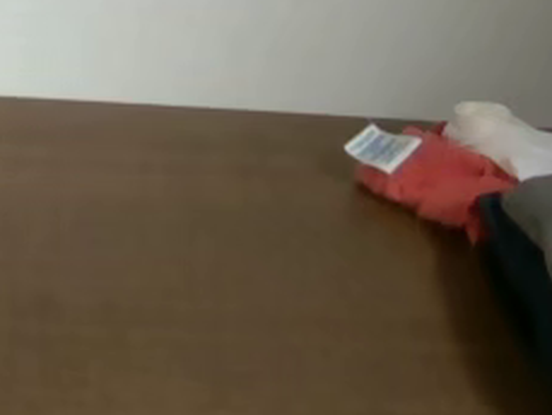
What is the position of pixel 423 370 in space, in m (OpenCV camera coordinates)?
(0.068, 0.079, 0.409)

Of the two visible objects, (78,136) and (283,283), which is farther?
(78,136)

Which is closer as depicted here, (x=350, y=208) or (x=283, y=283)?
(x=283, y=283)

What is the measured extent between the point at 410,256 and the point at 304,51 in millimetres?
213

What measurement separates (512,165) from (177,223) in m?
0.220

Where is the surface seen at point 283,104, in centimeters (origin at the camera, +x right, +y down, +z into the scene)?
(0.3, -8.4, 65.8)

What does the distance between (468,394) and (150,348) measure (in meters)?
0.151

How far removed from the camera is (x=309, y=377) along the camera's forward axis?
388 millimetres

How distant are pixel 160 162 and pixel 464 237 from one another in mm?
202

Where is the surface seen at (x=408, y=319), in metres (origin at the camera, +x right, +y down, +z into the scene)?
(0.067, 0.059, 0.445)

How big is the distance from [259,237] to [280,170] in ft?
0.312

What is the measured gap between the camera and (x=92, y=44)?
0.593 meters

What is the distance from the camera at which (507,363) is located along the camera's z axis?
42.9cm

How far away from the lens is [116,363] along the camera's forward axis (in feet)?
1.202

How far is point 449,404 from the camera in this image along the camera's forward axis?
15.43 inches

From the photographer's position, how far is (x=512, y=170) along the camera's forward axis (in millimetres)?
544

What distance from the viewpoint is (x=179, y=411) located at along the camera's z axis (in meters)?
0.350

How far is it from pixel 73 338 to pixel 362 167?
256 millimetres

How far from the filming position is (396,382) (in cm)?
39.8

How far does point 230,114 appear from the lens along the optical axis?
0.642 metres
